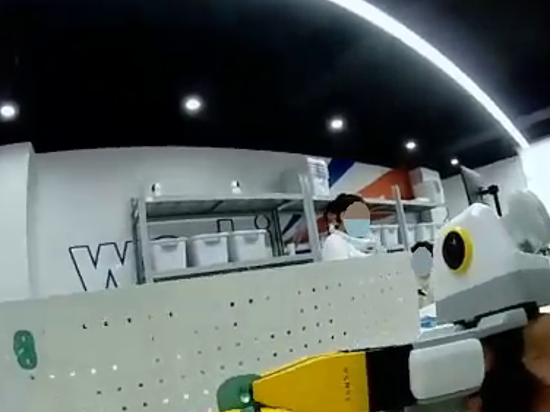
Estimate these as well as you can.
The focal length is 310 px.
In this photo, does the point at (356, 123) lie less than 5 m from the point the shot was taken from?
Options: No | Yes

Yes

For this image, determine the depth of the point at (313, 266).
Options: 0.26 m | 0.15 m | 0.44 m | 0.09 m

0.44 m

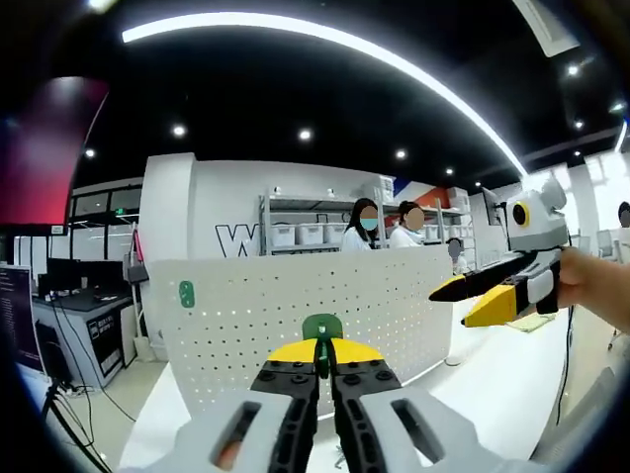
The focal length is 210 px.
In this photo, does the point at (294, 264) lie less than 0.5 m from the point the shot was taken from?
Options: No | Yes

Yes

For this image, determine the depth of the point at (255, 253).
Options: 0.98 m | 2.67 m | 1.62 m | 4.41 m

2.67 m

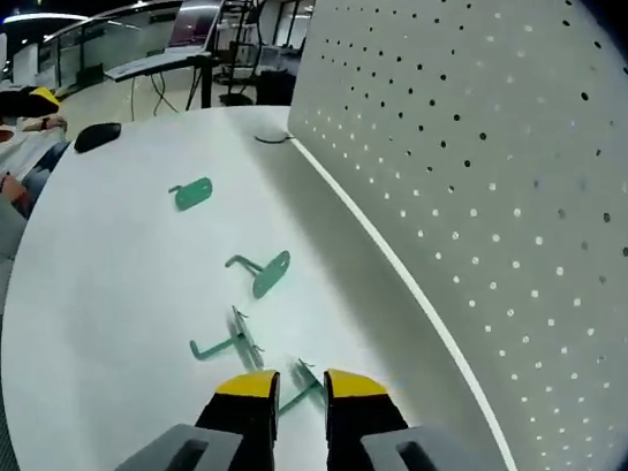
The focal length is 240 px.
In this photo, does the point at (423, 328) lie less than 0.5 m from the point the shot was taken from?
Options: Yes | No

Yes

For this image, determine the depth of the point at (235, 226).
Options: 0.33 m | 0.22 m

0.22 m

